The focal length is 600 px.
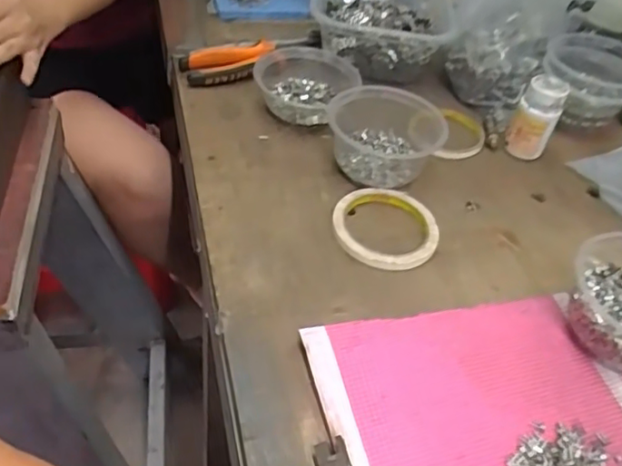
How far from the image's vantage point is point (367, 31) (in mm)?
688

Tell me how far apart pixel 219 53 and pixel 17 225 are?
302mm

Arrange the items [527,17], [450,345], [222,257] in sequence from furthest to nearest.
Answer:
[527,17]
[222,257]
[450,345]

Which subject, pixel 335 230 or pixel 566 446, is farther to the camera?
pixel 335 230

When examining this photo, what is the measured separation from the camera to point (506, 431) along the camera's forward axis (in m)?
0.421

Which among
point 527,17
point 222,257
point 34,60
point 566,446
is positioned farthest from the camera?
point 527,17

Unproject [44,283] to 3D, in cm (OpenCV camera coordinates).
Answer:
(-49.7, 9.4, 112.7)

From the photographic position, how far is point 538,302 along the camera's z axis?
1.668ft

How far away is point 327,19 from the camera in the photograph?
694 millimetres

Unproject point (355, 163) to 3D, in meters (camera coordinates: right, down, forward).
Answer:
(0.044, -0.069, 0.600)

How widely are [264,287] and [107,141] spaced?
1.309 ft

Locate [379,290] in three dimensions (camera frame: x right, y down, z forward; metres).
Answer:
(0.058, 0.049, 0.510)

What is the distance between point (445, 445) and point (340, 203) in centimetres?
24.5

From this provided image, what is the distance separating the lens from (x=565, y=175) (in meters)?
0.661

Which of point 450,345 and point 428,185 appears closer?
point 450,345

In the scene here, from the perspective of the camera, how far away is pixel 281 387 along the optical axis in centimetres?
43.5

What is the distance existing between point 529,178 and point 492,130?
0.077 m

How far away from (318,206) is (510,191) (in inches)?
8.24

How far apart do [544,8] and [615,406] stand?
1.542 ft

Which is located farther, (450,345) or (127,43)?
(127,43)

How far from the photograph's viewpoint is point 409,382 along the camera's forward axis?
0.440 metres

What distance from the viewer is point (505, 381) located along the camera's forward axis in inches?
17.71

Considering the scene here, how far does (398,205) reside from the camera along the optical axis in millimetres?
587
